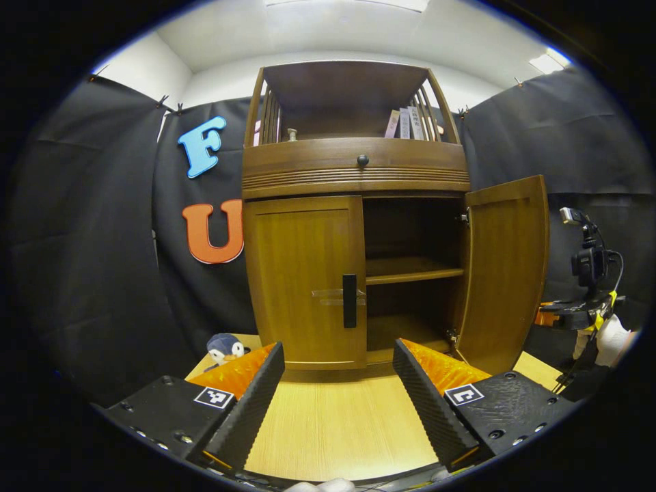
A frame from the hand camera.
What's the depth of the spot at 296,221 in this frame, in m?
Roughly 0.463 metres.
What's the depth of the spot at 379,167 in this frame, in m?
Roughly 0.448 metres.
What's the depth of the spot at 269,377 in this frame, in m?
Roughly 0.106 metres.
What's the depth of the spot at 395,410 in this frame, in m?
Roughly 0.383 metres.
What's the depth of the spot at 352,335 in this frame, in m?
Roughly 0.492 metres.
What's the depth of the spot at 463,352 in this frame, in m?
Roughly 0.442 metres.
